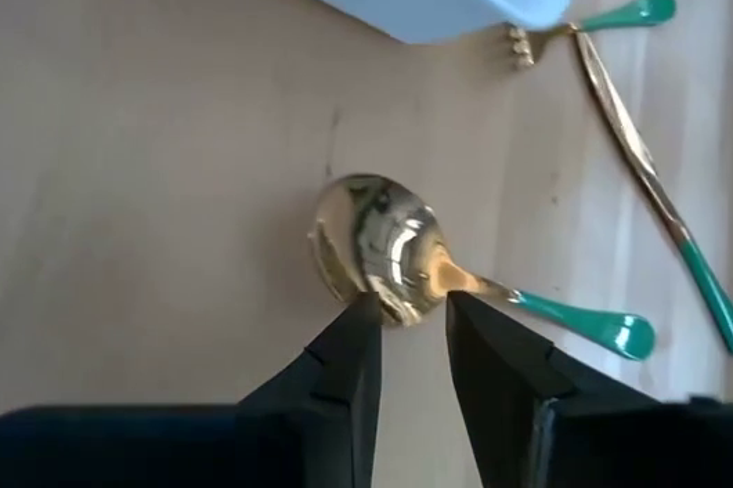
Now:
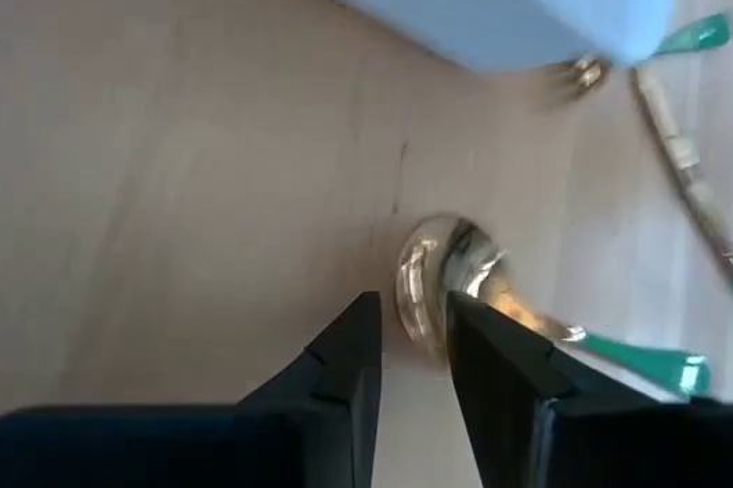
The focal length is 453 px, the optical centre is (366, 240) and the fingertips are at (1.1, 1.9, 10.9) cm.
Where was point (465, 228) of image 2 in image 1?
[385, 184]
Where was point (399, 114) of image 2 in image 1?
[328, 82]
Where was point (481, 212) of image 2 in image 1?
[417, 180]
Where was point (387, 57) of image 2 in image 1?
[314, 27]
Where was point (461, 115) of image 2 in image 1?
[393, 85]
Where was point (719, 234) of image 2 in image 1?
[665, 207]
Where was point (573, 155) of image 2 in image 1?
[512, 126]
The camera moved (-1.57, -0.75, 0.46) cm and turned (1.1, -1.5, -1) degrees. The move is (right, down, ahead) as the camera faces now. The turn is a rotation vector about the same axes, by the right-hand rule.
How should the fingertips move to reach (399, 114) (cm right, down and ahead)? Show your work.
Match in image 1: (328, 82)
Lens distortion: small
With the camera's turn undone = (328, 82) rotated by (-1.1, 1.5, 1) degrees = (343, 91)
Shift in x = 343 - 399 = -56 px
Pixels from centre = 343 - 366 = -23 px
Depth = (focal length · move right - pixels from centre · move ahead) / shift = (453 · (-1.57) - (-23) · 0.46) / (-56) = (-711.21 - (-10.58)) / (-56) = -700.63 / (-56) = 12.5 cm
Right of the camera = (x - centre x) · depth / focal length = (399 - 366) · 12.5 / 453 = 0.9 cm
Down from the camera = (y - centre y) · depth / focal length = (114 - 240) · 12.5 / 453 = -3.5 cm
Offset = (right, down, depth) - fingertips = (0.9, -3.5, 12.5) - (1.1, 1.9, 10.9) = (-0.2, -5.4, 1.6) cm
Between the fingers? no
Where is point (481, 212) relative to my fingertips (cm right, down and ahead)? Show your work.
Match in image 1: (417, 180)
Lens distortion: small
With the camera's turn undone = (417, 180) rotated by (-1.1, 1.5, 1) degrees = (430, 190)
Shift in x = 430 - 481 = -51 px
Pixels from centre = 430 - 366 = 64 px
Depth = (focal length · move right - pixels from centre · move ahead) / shift = (453 · (-1.57) - 64 · 0.46) / (-51) = (-711.21 - 29.44) / (-51) = -740.65 / (-51) = 14.5 cm
Right of the camera = (x - centre x) · depth / focal length = (481 - 366) · 14.5 / 453 = 3.7 cm
Down from the camera = (y - centre y) · depth / focal length = (212 - 240) · 14.5 / 453 = -0.9 cm
Offset = (right, down, depth) - fingertips = (3.7, -0.9, 14.5) - (1.1, 1.9, 10.9) = (2.6, -2.8, 3.6) cm
Between the fingers? no
